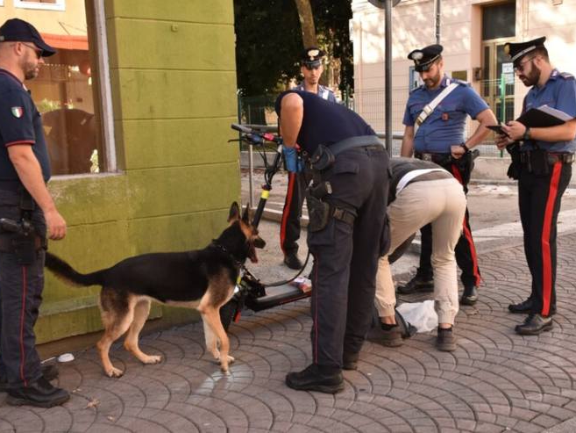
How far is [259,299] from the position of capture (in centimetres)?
468

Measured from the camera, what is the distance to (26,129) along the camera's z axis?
10.9ft

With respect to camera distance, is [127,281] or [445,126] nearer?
[127,281]

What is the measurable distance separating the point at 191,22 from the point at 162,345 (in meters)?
2.30

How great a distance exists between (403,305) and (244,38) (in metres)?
22.4

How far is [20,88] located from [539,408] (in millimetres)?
3177

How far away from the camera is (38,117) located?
3.53 meters

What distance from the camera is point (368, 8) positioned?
20.9 metres

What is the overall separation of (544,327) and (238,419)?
237 cm

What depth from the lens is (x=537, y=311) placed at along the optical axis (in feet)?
15.1

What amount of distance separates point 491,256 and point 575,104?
2.67 m

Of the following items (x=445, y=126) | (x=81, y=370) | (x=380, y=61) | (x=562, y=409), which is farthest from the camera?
(x=380, y=61)

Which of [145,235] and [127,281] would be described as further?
[145,235]

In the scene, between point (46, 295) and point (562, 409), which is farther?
point (46, 295)

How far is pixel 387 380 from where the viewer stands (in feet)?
12.7

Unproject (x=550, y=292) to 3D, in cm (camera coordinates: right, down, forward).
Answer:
(188, 55, 463)

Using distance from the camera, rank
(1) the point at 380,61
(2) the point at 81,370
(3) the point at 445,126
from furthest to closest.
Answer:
(1) the point at 380,61 → (3) the point at 445,126 → (2) the point at 81,370

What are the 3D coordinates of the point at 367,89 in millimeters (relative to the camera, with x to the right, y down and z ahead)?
(2651, -4223, 21583)

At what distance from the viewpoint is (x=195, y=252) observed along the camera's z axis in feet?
13.5

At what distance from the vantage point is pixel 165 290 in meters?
3.95

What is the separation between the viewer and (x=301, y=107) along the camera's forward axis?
362 centimetres

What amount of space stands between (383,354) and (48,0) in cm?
340

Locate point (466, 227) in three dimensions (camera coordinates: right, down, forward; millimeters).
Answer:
(1487, 87, 5386)
